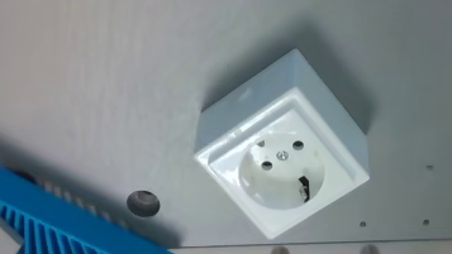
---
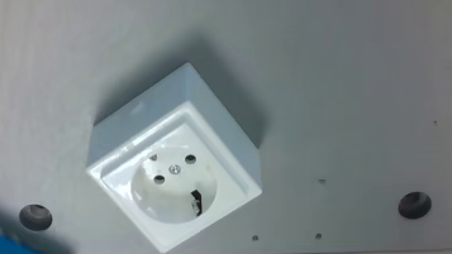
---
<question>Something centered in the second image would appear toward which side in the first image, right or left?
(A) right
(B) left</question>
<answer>(A)</answer>
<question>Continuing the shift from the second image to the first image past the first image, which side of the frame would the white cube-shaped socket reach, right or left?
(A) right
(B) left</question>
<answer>(A)</answer>
